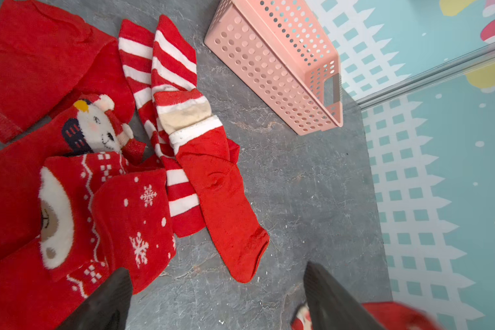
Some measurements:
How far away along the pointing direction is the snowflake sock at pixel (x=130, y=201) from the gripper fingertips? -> 2.9 inches
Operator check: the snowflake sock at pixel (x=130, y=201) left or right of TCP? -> Left
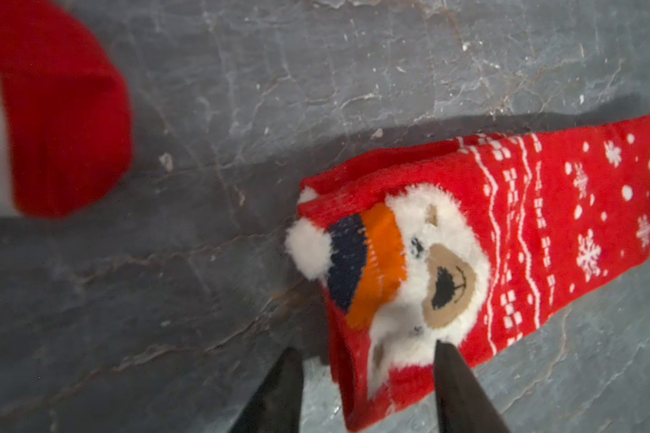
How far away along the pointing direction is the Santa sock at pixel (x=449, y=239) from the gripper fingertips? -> 0.9 inches
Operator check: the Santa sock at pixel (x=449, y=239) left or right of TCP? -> Right
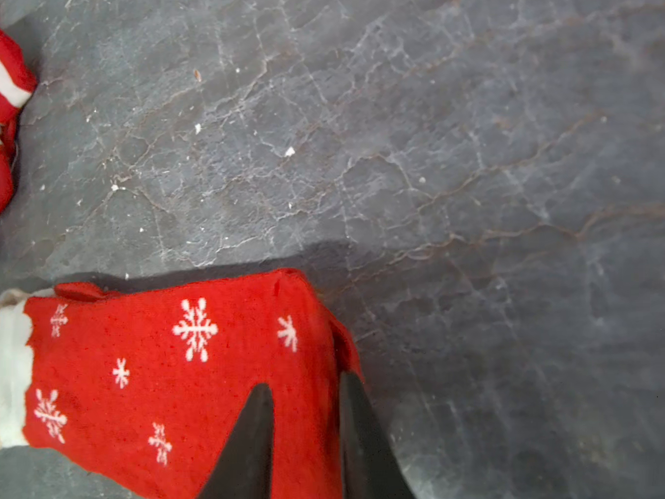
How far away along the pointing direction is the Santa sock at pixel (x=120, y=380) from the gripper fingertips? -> 1.4 inches
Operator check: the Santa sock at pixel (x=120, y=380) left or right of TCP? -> Left
